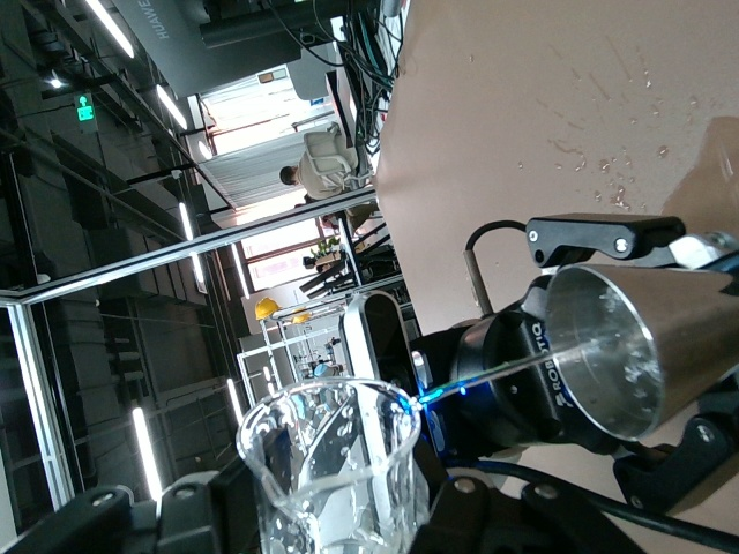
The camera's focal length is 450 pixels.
Q: As seen in the photo, which lies farther from the camera: the metal cup at pixel column 611, row 345 or the spot at column 495, row 523?
A: the metal cup at pixel column 611, row 345
Q: Hey, which is nearer the camera, the spot at column 620, row 442 or the spot at column 648, row 252?
A: the spot at column 648, row 252
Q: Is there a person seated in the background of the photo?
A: Yes, a person is seated on a chair in the background.
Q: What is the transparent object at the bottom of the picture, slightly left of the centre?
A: A clear cup
Q: Does the camera see the spot at column 442, row 233 from a shorter distance than the spot at column 513, row 343? Reply YES or NO.
A: NO
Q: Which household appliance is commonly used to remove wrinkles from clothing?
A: An iron
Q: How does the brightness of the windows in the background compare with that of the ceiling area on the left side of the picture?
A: The windows are much brighter
Q: What's the distance to the spot at column 573, row 432 from the camera position? (in centimeters)
A: 21.7 cm
